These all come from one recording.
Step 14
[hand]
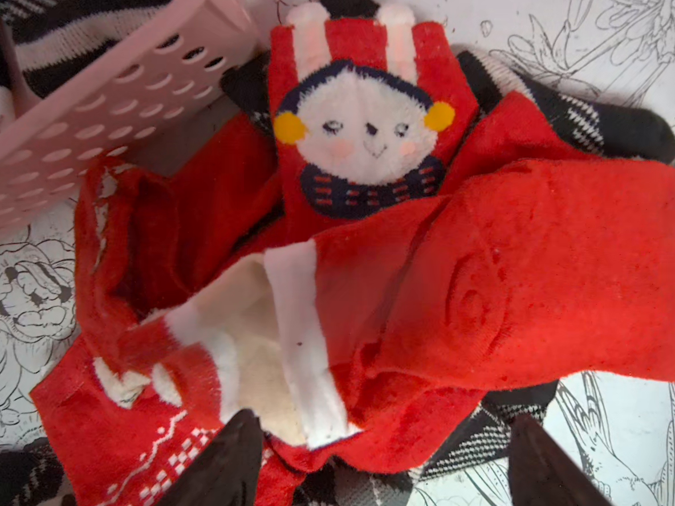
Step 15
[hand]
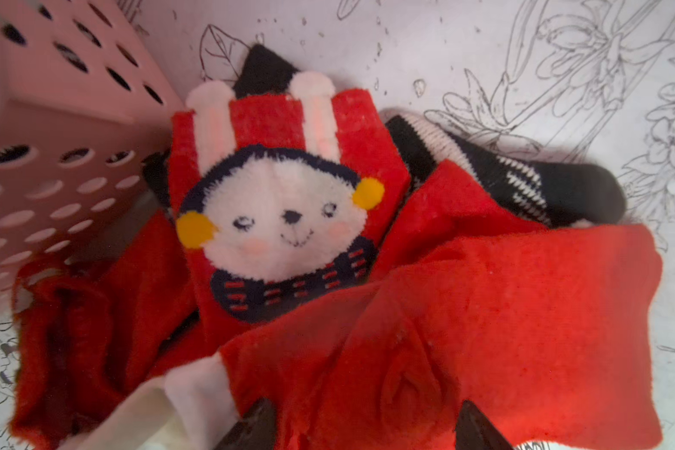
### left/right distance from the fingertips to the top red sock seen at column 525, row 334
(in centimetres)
5.4 to the right

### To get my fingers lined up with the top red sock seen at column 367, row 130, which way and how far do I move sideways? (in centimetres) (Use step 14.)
0.7 to the left

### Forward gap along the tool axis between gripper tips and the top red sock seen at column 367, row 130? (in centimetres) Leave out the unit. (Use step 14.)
7.5

